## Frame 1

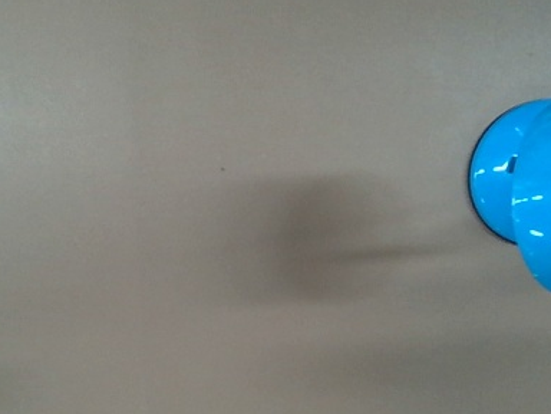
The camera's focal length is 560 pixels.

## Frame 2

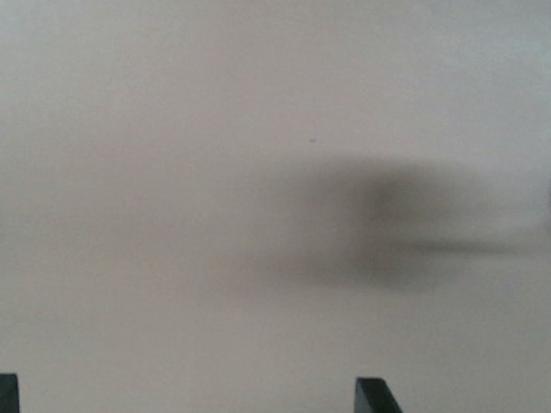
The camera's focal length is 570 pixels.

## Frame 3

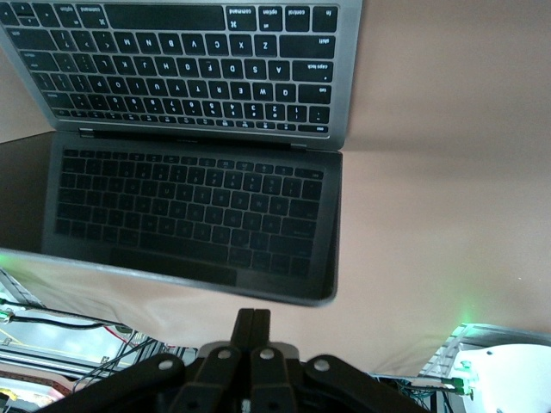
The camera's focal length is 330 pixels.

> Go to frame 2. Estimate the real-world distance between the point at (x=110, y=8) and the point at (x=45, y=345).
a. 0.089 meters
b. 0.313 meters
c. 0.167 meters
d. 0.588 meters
b
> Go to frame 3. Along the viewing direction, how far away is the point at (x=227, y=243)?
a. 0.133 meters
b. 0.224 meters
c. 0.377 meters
b
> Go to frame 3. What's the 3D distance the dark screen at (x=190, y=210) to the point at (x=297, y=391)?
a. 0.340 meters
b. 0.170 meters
b
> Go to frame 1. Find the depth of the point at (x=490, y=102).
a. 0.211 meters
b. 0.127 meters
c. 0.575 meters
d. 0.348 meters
c
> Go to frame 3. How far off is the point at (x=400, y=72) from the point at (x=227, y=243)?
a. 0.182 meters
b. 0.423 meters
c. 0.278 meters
a
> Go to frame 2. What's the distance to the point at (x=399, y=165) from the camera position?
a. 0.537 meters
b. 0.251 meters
a
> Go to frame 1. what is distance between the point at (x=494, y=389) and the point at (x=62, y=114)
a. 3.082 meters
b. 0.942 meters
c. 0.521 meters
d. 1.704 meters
c
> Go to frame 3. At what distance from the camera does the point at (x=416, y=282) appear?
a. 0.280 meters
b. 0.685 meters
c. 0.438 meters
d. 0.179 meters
c
